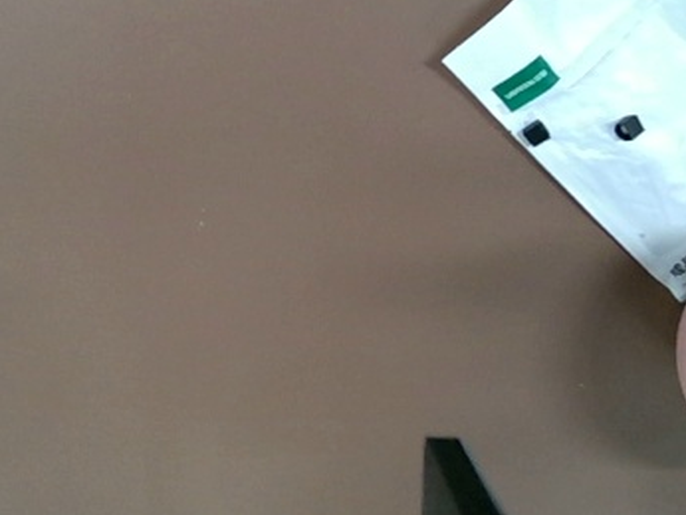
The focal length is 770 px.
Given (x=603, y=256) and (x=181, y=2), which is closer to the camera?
(x=181, y=2)

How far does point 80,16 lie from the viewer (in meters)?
0.497

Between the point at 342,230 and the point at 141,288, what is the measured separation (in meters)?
0.155

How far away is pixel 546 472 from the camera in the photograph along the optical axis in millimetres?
652

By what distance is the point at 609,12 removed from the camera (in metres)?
0.528

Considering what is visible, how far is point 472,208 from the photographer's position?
573 millimetres

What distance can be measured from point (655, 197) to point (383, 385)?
9.56 inches

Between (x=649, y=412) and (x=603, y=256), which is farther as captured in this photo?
(x=649, y=412)

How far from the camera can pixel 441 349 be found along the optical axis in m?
0.607

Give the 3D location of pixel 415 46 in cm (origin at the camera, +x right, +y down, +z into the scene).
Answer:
(5.0, -14.7, 53.0)

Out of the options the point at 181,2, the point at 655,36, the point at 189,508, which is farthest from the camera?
the point at 189,508

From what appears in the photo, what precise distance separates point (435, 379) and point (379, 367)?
0.145 ft

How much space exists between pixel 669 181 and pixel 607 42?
11.3 cm

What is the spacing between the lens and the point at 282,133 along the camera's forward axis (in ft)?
1.770

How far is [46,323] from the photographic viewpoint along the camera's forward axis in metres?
0.567

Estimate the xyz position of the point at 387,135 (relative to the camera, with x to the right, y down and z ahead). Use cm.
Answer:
(3.1, -8.7, 54.8)

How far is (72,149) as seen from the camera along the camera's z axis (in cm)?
52.7

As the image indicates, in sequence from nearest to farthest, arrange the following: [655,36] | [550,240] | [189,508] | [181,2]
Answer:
[181,2] < [655,36] < [550,240] < [189,508]

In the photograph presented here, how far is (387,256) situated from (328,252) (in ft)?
0.145

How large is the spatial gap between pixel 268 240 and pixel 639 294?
282 millimetres

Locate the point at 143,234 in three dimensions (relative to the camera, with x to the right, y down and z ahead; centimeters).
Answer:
(-14.6, -1.7, 55.3)

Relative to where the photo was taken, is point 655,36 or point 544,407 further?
point 544,407

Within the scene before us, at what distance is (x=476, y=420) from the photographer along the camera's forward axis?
2.069ft
